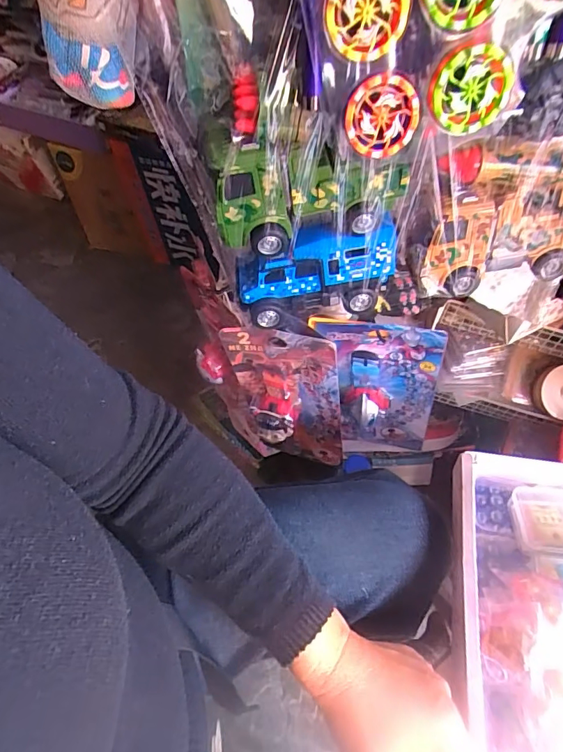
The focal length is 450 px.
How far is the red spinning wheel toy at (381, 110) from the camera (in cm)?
26.5
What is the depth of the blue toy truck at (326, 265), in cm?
40.2
